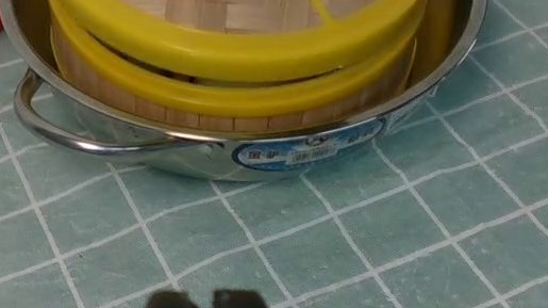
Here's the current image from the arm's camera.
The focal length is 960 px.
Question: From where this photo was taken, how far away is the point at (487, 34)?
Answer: 634 millimeters.

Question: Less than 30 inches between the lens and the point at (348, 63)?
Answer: yes

